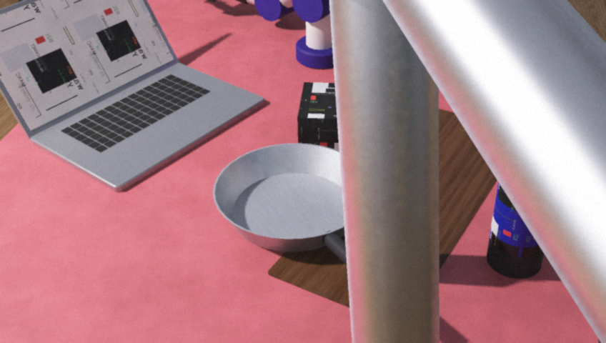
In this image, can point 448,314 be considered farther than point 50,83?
No

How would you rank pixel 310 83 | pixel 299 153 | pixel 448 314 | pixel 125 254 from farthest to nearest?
pixel 310 83 → pixel 299 153 → pixel 125 254 → pixel 448 314

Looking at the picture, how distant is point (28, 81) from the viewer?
1352 millimetres

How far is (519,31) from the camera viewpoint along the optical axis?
1.181ft

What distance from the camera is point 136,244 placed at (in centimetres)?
112.1

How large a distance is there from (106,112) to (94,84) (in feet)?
0.228

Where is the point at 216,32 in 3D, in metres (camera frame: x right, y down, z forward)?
(-0.192, -0.309, 1.701)

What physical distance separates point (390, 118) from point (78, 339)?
601 millimetres

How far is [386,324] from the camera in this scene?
2.094 ft

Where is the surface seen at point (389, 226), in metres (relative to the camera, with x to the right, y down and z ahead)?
(0.067, 0.042, 0.594)

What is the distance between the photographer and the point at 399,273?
614mm

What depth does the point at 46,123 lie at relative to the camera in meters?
1.363

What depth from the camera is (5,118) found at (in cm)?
277.4

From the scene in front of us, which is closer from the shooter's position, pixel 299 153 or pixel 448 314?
pixel 448 314

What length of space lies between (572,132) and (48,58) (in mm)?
1222

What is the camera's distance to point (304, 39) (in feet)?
5.200

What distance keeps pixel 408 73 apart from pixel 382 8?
51mm
